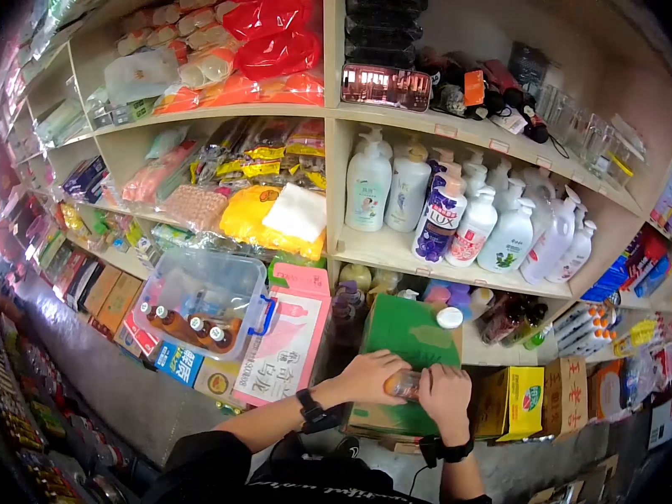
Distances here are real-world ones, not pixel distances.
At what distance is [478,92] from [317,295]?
566mm

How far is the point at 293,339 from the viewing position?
575mm

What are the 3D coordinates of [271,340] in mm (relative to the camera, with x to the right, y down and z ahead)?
(-151, 211, 576)

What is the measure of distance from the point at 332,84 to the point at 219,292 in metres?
0.83

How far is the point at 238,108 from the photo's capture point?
0.42m

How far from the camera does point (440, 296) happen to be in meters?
0.78

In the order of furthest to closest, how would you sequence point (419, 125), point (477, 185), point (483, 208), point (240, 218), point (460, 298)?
point (460, 298), point (240, 218), point (477, 185), point (483, 208), point (419, 125)

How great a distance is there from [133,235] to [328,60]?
1.23m

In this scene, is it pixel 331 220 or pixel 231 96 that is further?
pixel 331 220

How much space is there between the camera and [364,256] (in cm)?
65.8

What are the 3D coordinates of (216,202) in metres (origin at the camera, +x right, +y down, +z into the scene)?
(-0.371, -0.153, 0.735)

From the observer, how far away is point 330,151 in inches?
17.17

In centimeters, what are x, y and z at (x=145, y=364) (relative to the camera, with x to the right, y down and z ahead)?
(-89.3, 54.5, 89.2)

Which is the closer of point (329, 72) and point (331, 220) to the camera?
point (329, 72)

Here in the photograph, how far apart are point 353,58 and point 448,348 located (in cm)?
60.2

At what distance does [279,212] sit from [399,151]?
351 millimetres

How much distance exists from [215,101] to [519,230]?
2.411 feet

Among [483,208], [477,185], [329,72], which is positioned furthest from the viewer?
[477,185]

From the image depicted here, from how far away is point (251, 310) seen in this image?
577 mm

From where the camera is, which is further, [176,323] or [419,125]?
[176,323]

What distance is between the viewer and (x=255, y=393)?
0.49 metres

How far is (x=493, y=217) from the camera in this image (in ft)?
1.71

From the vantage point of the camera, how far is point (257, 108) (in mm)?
412
